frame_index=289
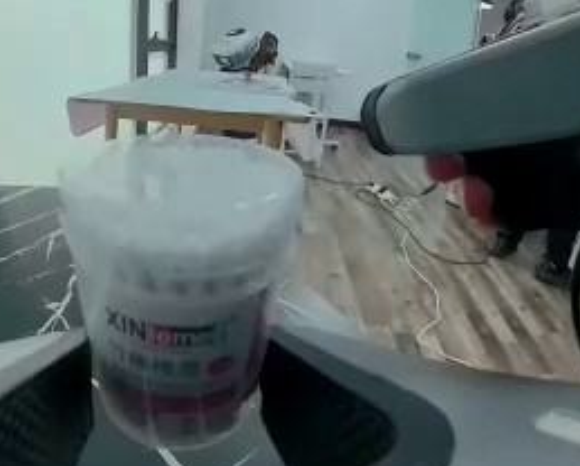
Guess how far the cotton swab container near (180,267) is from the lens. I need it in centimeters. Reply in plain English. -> The cotton swab container near (180,267) sits 6.5 cm from the camera.
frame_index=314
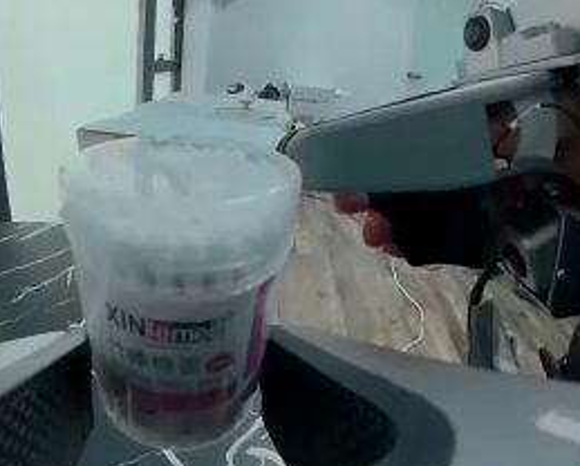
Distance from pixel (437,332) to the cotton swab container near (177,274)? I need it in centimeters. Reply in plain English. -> The real-world distance between the cotton swab container near (177,274) and pixel (437,332) is approximately 176.0 cm.
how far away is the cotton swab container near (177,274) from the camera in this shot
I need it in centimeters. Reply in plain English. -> From where the picture was taken, the cotton swab container near (177,274) is about 6.6 cm away.
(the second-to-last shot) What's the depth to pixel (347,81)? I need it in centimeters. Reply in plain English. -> The range from the camera to pixel (347,81) is 402.2 cm.
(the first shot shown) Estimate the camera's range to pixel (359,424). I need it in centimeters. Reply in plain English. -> Relative to the camera, pixel (359,424) sits at a depth of 8.2 cm.
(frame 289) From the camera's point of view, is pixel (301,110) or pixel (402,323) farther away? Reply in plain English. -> Of the two, pixel (402,323) and pixel (301,110), the farther is pixel (402,323).
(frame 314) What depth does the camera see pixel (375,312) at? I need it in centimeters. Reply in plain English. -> Pixel (375,312) is at a depth of 167.6 cm.
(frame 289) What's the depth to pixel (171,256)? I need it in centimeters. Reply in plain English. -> The estimated depth of pixel (171,256) from the camera is 6.4 cm.
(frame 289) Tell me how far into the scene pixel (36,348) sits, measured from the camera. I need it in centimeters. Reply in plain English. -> Relative to the camera, pixel (36,348) sits at a depth of 7.7 cm.
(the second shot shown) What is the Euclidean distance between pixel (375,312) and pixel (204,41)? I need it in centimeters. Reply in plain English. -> Going straight from pixel (375,312) to pixel (204,41) covers 296.8 cm.
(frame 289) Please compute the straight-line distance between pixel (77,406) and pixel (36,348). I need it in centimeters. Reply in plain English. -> The distance from pixel (77,406) to pixel (36,348) is 2.4 cm.
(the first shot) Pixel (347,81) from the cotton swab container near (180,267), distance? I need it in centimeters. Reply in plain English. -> The actual distance between pixel (347,81) and the cotton swab container near (180,267) is close to 443.2 cm.
